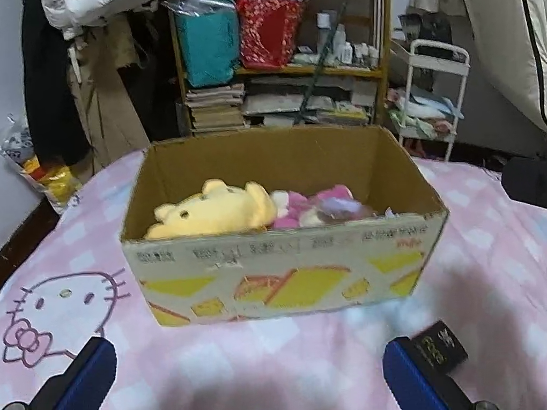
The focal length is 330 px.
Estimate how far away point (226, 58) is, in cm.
92.3
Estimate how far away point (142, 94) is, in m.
1.045
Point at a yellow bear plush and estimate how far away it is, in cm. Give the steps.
Location: (223, 208)
Opposite edges: (154, 211), (273, 202)
Apparent span = sqrt((273 - 154)^2 + (211 - 202)^2) = 119 px
Physical span ≈ 9.8 cm
Depth = focal length * physical span / apparent span = 330 * 9.8 / 119 = 27.2 cm
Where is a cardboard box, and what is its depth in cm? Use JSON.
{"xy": [318, 268], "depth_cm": 24.6}
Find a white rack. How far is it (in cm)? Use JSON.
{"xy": [411, 55], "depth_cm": 72.2}
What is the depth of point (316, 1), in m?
0.987
